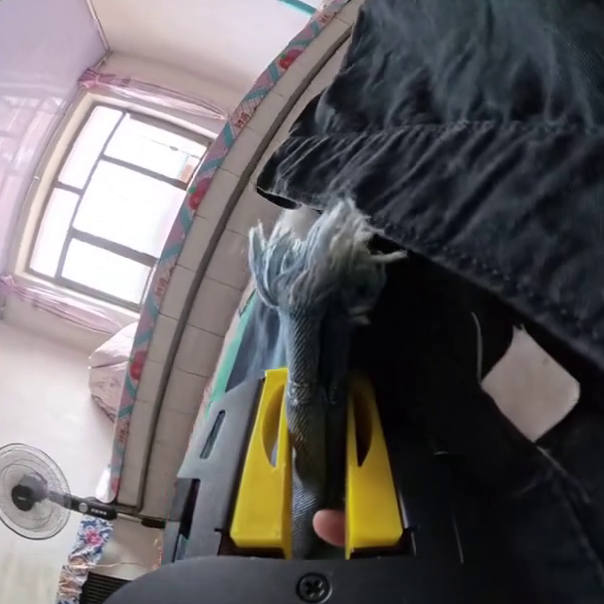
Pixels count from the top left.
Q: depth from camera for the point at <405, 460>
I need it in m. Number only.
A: 0.066
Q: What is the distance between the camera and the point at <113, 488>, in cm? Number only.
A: 144.4
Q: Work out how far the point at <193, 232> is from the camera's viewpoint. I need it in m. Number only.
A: 1.398
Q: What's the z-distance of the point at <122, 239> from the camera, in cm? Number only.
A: 348.9
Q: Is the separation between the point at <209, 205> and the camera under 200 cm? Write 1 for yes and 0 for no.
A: 1
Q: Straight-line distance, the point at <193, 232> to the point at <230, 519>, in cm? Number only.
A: 150.9
